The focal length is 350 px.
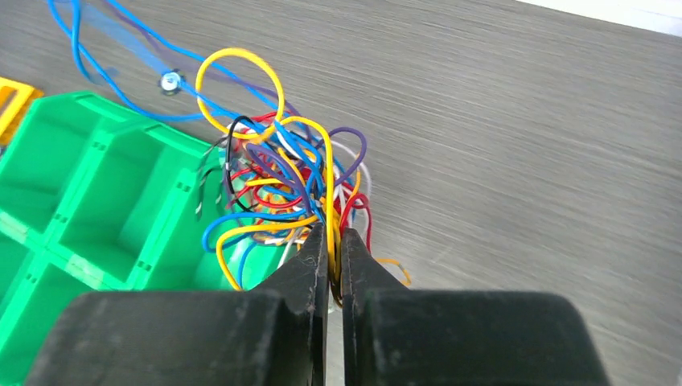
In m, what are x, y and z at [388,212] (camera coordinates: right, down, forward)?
(0.052, 0.021, 0.395)

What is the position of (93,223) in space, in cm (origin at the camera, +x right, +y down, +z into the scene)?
(-29.3, 3.5, 40.5)

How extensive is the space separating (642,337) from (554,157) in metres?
0.191

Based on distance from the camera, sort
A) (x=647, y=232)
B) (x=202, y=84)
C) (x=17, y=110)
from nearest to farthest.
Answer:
(x=647, y=232) → (x=202, y=84) → (x=17, y=110)

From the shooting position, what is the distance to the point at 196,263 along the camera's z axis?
0.416 metres

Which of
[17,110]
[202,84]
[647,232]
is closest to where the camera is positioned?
[647,232]

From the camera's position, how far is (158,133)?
1.368ft

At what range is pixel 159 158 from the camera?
17.97 inches

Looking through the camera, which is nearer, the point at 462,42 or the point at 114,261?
the point at 114,261

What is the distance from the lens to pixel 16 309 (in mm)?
369

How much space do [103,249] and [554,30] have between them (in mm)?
585

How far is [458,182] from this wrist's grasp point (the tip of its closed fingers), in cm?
27.3

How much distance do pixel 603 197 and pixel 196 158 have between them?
0.466m

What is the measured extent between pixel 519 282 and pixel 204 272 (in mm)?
355

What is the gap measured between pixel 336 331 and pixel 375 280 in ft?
1.059

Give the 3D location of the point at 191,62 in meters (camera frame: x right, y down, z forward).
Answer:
(-0.212, -0.184, 0.481)

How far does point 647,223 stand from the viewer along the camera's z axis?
0.346 meters

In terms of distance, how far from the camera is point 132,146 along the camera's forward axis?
1.349 feet

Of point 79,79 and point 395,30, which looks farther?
point 79,79

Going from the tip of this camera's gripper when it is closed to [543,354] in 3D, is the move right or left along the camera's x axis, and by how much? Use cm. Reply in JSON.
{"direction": "right", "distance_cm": 2.1}

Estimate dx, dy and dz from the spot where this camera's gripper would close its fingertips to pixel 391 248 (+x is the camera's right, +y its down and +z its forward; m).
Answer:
(0.057, 0.044, 0.238)

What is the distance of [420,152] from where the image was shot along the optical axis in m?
0.401

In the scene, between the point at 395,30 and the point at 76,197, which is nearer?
the point at 76,197

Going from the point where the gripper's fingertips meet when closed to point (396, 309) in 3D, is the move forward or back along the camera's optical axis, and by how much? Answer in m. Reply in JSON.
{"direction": "back", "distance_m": 0.116}

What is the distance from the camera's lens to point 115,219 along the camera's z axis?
16.96 inches

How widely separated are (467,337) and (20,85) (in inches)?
27.71

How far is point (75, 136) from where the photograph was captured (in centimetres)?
46.2
